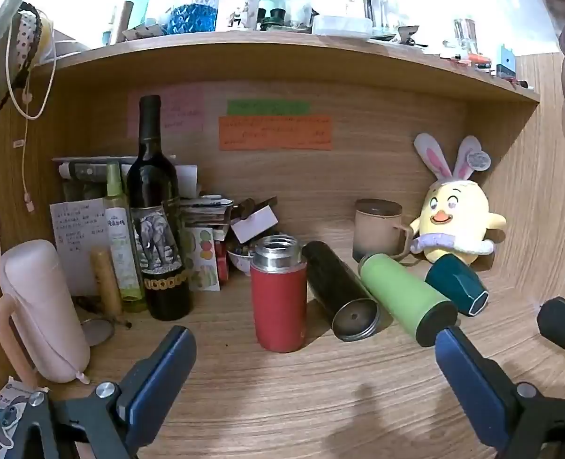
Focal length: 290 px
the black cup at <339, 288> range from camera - 35 cm
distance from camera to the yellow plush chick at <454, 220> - 46 cm
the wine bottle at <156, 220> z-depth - 33 cm
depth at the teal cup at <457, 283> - 35 cm
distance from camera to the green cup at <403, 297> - 33 cm
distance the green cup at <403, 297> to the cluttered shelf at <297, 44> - 32 cm
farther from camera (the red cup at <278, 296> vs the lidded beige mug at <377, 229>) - the lidded beige mug
